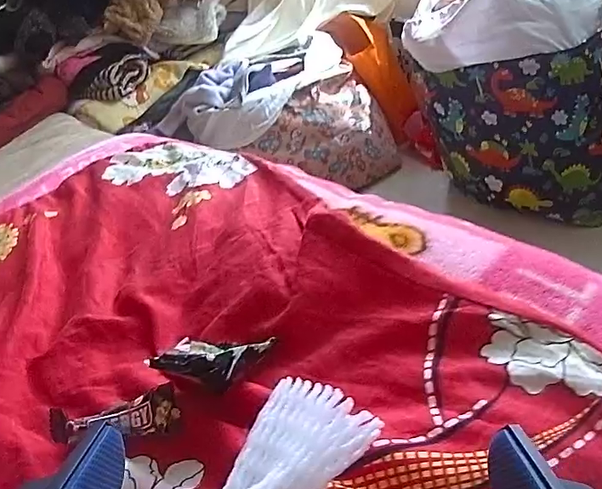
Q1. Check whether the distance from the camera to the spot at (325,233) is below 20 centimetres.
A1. no

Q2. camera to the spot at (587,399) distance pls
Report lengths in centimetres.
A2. Depth: 22.0 centimetres.

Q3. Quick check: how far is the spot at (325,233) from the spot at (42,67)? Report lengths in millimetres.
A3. Just about 1535 millimetres.

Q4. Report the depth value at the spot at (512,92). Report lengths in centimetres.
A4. Approximately 98.0 centimetres.

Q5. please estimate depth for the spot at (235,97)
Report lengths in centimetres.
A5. I'd say 133.9 centimetres.

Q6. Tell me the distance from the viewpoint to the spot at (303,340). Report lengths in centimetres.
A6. The spot at (303,340) sits about 30.5 centimetres away.

